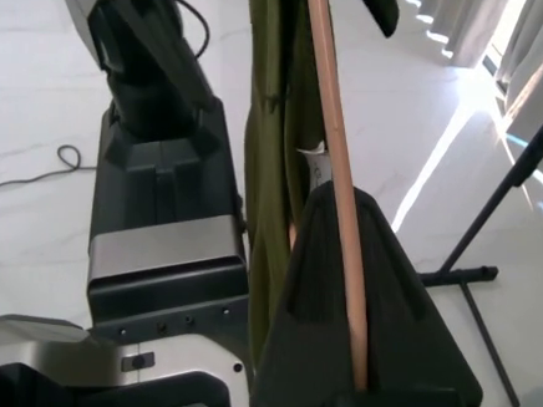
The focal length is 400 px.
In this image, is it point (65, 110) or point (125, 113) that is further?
point (65, 110)

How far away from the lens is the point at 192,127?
489 mm

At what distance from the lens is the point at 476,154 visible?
1.580m

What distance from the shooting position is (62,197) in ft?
4.319

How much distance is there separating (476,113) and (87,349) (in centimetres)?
184.3

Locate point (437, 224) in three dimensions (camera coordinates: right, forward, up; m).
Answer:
(0.579, 1.350, -0.073)

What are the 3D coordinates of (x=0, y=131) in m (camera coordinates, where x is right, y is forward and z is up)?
(-0.960, 1.503, 0.257)

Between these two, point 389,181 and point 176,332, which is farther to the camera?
point 389,181

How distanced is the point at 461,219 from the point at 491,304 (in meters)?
0.321

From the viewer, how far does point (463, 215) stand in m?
1.380

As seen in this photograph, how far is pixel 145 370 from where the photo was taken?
1.131 feet

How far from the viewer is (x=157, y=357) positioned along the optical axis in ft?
1.150

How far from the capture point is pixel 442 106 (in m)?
1.763

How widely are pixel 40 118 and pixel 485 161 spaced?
171.6cm

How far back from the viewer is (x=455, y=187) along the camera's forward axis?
1.463 metres

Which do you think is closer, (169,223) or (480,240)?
(169,223)

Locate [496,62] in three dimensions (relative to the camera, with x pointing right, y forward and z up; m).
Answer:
(1.098, 1.868, 0.689)

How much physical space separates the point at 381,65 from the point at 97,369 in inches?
76.63

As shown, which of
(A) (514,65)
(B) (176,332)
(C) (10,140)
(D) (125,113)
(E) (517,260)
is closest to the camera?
(B) (176,332)

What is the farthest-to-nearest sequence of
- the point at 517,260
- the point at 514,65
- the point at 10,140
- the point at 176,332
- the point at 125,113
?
the point at 514,65 → the point at 10,140 → the point at 517,260 → the point at 125,113 → the point at 176,332

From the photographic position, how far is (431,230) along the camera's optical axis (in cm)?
133.3

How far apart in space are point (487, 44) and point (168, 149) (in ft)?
6.307

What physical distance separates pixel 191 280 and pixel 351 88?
63.35 inches
